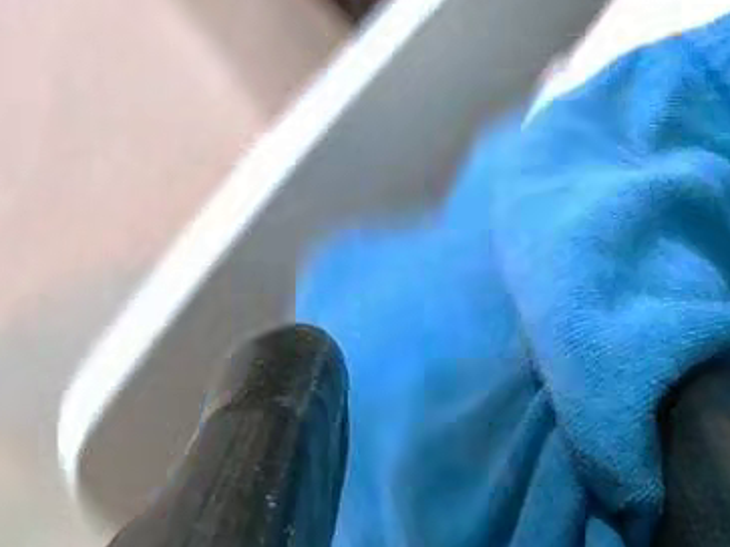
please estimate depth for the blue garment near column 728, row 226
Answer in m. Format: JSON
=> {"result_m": 0.100}
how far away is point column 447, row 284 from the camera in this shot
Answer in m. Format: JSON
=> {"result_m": 0.132}
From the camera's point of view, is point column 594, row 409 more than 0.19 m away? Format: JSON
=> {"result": false}
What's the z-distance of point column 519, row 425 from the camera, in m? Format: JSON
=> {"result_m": 0.096}
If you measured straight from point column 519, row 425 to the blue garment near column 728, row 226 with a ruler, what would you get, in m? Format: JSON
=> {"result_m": 0.037}
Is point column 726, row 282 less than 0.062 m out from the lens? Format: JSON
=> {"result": false}
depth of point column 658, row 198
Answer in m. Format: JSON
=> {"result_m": 0.098}
